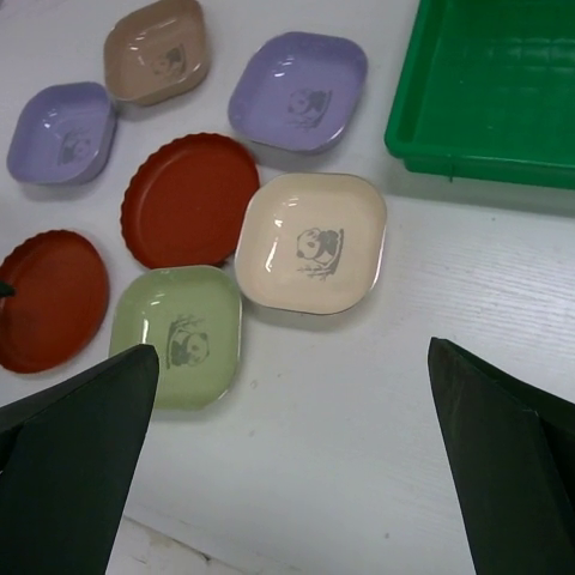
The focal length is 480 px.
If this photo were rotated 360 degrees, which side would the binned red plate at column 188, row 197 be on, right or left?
left

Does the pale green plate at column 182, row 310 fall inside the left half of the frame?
yes

